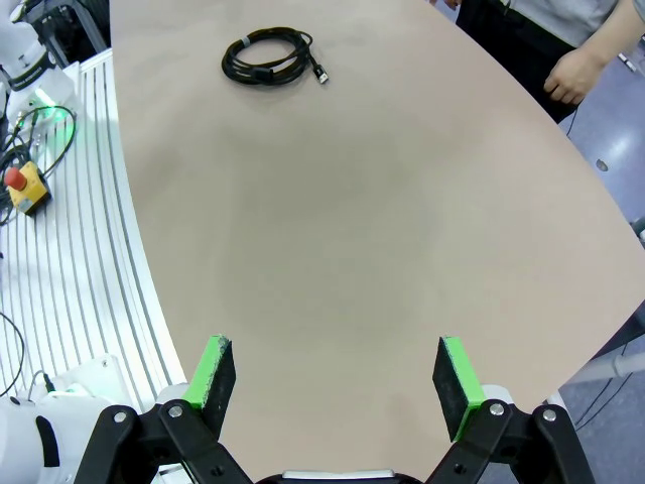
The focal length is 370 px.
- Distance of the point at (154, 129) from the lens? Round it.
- Its depth is about 18 inches.
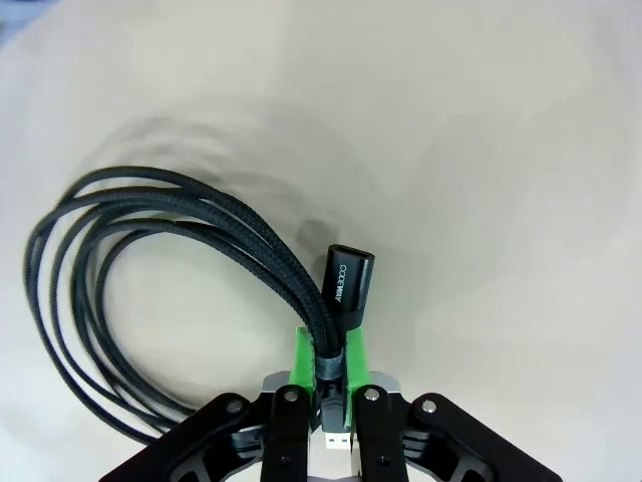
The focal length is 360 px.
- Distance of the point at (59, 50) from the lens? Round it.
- Its depth is about 5 inches.
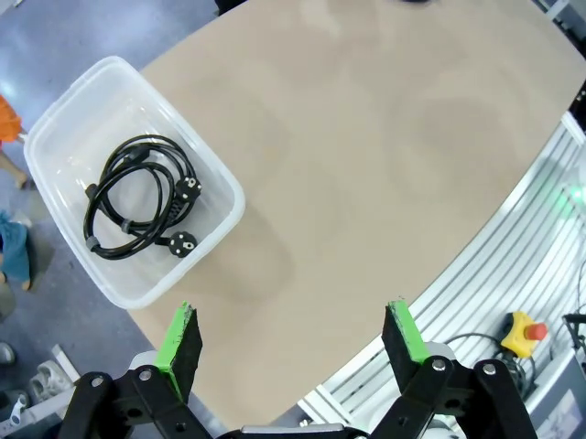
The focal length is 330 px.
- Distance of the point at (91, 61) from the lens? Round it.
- Its depth is about 59 inches.
